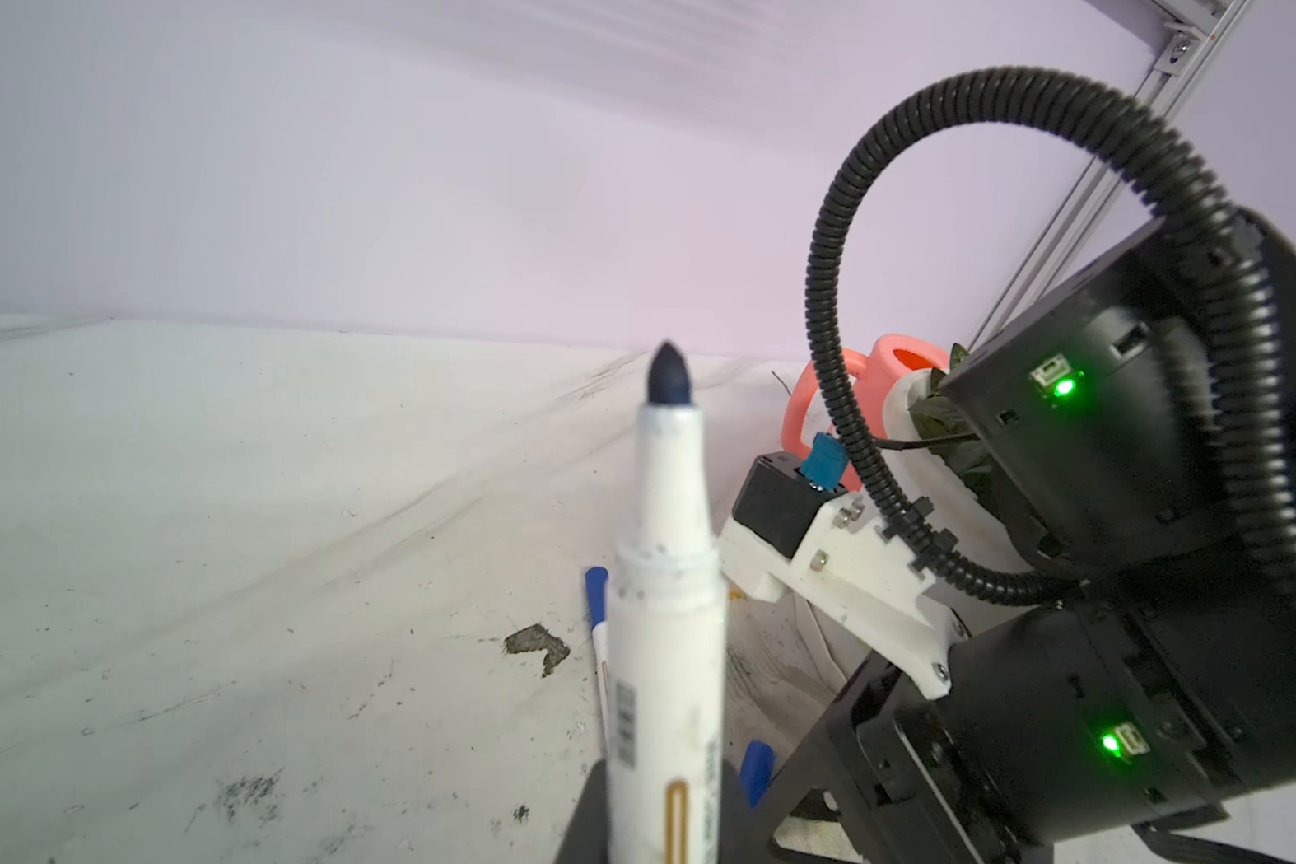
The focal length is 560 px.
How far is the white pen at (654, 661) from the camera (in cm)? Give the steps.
Real size ~ 1.2 cm
Edges: (609, 661), (724, 661)
Size in the image = 724 - 609 = 115 px
Depth = focal length * real size / size in the image = 560 * 1.2 / 115 = 5.8 cm
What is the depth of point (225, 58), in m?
0.302
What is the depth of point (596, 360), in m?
0.489
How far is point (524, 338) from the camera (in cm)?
47.2
